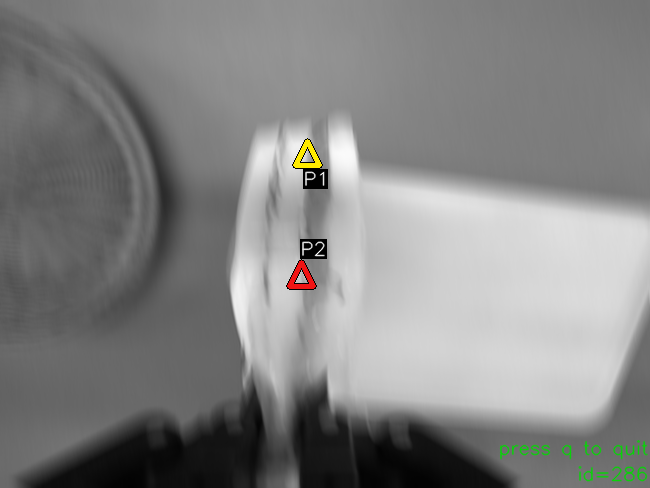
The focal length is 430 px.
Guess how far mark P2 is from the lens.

Roughly 15.4 centimeters

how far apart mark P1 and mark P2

Roughly 6.1 centimeters

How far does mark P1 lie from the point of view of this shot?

Roughly 18.8 centimeters

